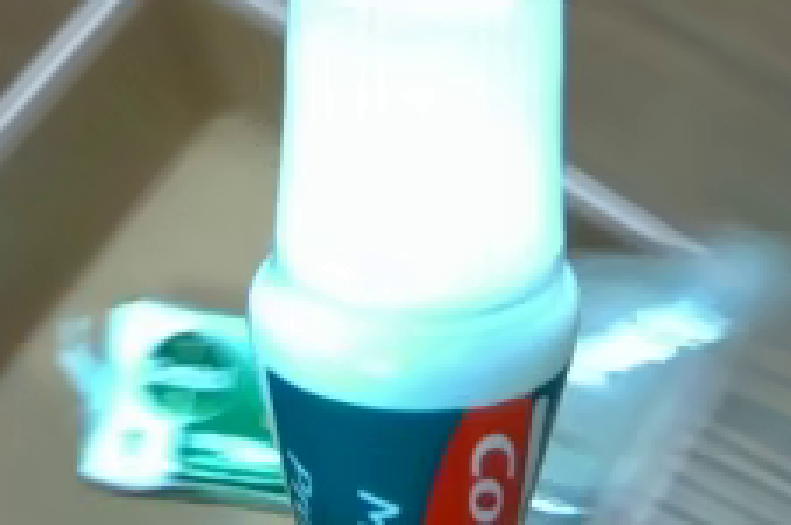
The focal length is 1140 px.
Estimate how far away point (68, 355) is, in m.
0.376
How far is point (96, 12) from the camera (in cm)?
31.2
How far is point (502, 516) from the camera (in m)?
0.064
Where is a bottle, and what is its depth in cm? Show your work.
Location: (418, 281)
Opposite edges: (267, 383), (561, 383)
Span in the image = 561 - 267 = 294 px
True span ≈ 1.6 cm
Distance from the camera = focal length × true span / span in the image = 1140 × 1.6 / 294 = 6.2 cm
